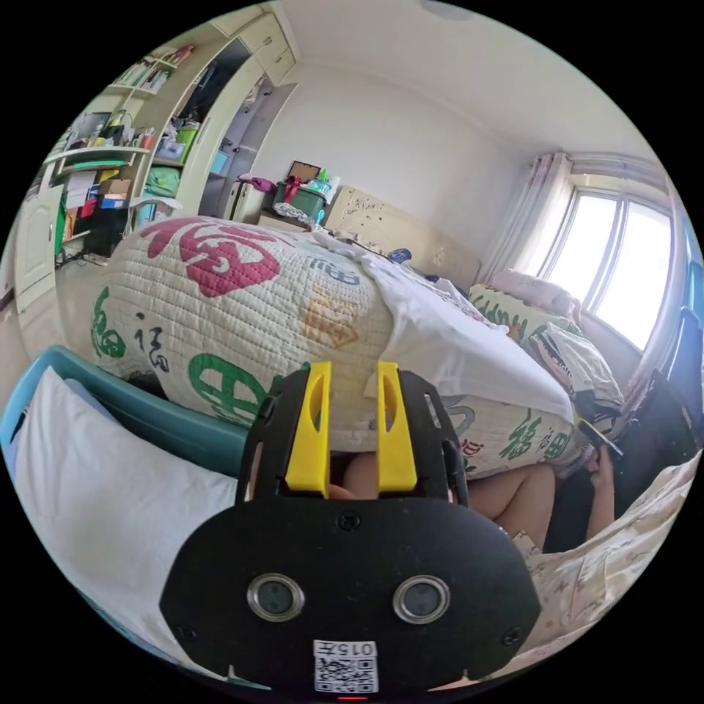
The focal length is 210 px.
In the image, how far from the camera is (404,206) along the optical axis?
2.073 m

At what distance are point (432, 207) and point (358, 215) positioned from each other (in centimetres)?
95.5

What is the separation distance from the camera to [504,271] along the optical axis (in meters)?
1.511

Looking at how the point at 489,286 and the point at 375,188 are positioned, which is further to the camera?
the point at 375,188

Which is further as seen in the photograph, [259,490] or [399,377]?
[399,377]

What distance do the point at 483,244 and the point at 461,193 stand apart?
0.796 metres

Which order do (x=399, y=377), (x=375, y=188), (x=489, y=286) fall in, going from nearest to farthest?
(x=399, y=377), (x=489, y=286), (x=375, y=188)

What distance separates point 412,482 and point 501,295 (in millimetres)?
1809

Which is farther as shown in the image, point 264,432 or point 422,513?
point 264,432

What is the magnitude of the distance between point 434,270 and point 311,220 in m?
1.641

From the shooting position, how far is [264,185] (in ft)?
5.004

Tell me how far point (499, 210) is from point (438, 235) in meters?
1.075

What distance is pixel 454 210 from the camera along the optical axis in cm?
207.7

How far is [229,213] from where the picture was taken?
1.595 meters

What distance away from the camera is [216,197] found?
61.62 inches

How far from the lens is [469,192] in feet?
6.228

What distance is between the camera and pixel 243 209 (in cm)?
159.7

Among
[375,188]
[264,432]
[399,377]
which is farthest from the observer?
[375,188]

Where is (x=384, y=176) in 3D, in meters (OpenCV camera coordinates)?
(0.348, -2.159, 1.849)

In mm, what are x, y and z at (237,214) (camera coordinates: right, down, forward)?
(-1218, -1498, 1610)

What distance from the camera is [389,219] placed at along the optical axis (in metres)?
2.116

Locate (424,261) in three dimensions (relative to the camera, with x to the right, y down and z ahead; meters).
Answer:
(0.882, -1.252, 2.379)

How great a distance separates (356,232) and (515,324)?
6.236ft
